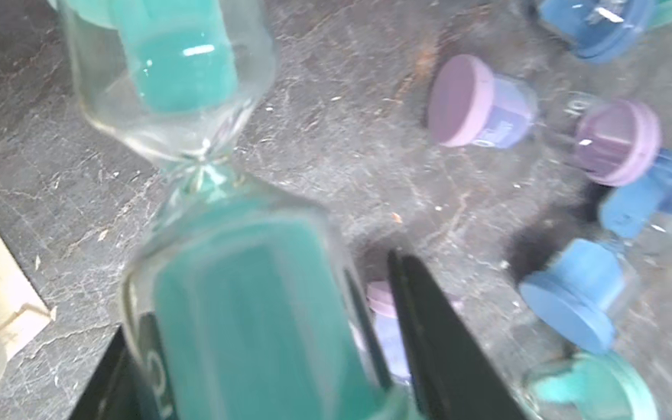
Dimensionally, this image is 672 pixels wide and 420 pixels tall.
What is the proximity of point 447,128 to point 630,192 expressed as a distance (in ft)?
0.36

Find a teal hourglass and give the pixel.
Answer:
(201, 180)

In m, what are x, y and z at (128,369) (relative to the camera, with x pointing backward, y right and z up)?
(-0.078, -0.032, -0.023)

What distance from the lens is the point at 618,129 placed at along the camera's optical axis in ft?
0.96

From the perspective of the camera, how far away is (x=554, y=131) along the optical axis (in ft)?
1.04

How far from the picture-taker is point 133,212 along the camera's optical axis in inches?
9.77

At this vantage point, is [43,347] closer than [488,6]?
Yes

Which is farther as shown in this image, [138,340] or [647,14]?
[647,14]

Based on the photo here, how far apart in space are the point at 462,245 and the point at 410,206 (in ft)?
0.12

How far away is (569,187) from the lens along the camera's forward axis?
1.057 feet

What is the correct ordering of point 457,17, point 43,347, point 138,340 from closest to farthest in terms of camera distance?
point 138,340, point 43,347, point 457,17

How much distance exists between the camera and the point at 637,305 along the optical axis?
342mm

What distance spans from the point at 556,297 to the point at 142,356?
250 mm

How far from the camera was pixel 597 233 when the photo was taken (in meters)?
0.33

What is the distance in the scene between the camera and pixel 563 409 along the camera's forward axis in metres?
0.32

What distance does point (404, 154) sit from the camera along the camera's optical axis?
284 millimetres

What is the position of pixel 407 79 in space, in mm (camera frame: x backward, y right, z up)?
(-283, 36, 66)

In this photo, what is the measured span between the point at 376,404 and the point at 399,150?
8.33 inches
